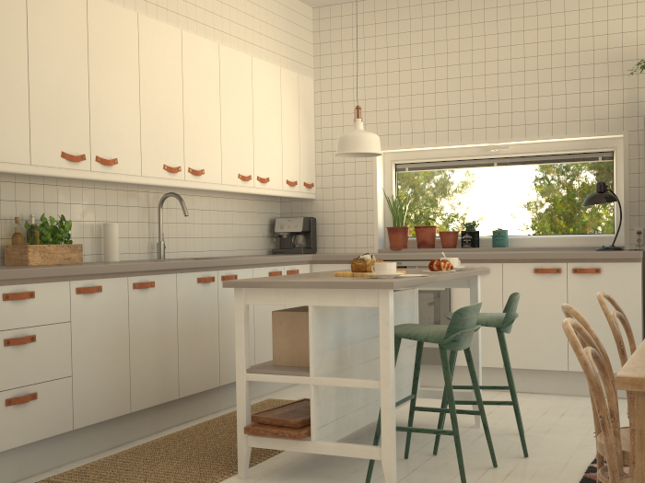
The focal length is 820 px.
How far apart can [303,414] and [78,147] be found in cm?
180

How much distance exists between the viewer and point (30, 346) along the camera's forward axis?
142 inches

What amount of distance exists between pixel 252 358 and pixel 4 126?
2171 millimetres

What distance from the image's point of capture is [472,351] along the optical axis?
4378mm

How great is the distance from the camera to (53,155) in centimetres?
407

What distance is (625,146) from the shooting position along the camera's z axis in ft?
18.1

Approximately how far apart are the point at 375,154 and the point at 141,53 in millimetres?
1562

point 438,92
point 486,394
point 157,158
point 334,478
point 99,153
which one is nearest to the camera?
point 334,478

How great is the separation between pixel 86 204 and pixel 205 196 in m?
1.18

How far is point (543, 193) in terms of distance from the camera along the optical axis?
19.5ft

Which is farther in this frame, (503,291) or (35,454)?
(503,291)

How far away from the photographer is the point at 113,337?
4.09m

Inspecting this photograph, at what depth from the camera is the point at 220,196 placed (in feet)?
19.5

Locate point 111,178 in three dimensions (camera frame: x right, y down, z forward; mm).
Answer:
(-1125, -340, 4437)

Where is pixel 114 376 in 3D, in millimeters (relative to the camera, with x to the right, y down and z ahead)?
(-1028, 672, 4090)

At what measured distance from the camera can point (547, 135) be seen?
574 centimetres

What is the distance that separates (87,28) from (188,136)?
3.16ft

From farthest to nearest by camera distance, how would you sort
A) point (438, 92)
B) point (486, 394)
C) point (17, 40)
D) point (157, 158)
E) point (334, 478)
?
point (438, 92) → point (486, 394) → point (157, 158) → point (17, 40) → point (334, 478)

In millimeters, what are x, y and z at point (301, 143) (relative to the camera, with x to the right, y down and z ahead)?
(-159, -764, 6362)

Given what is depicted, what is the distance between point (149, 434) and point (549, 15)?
3887 millimetres

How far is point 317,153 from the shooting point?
6567mm

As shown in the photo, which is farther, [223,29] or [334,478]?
[223,29]
